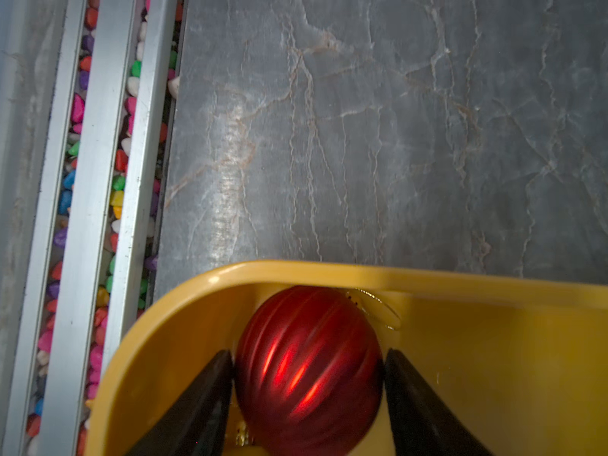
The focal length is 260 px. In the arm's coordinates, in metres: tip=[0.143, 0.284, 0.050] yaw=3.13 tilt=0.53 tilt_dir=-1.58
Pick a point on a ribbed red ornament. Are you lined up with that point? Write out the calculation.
Ribbed red ornament: at (307, 353)
Going straight down, the gripper lands at: (307, 367)
Offset right in the picture ≈ 0.000 m
Offset up in the picture ≈ 0.011 m
Picture right, in the arm's axes = (cos(yaw), sin(yaw)) = (cos(3.13), sin(3.13)) = (-1.000, 0.012)
Picture up, in the arm's axes = (-sin(yaw), cos(yaw)) = (-0.012, -1.000)
Move = offset right × picture right + offset up × picture up = 0.000 × (-1.000, 0.012) + 0.011 × (-0.012, -1.000) = (0.000, -0.011) m
Goal = tip + move = (0.143, 0.284) + (0.000, -0.011) = (0.143, 0.273) m
Length of the move = √(0.000² + (-0.011)²) = 0.011 m
Lined up (within 0.02 m)? 0.011 < 0.02, so yes
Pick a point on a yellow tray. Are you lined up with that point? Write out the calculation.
Yellow tray: at (543, 360)
Going straight down, the gripper lands at: (307, 367)
Offset right in the picture ≈ 0.118 m
Offset up in the picture ≈ -0.011 m (measured in the arm's xy plane; from this camera angle, the point appears above the landing spot)
Picture right, in the arm's axes = (cos(yaw), sin(yaw)) = (cos(3.13), sin(3.13)) = (-1.000, 0.012)
Picture up, in the arm's axes = (-sin(yaw), cos(yaw)) = (-0.012, -1.000)
Move = offset right × picture right + offset up × picture up = 0.118 × (-1.000, 0.012) + (-0.011) × (-0.012, -1.000) = (-0.118, 0.012) m
Goal = tip + move = (0.143, 0.284) + (-0.118, 0.012) = (0.025, 0.296) m
Length of the move = √((-0.118)² + 0.012²) = 0.119 m
Lined up (within 0.02 m)? 0.119 ≥ 0.02, so no
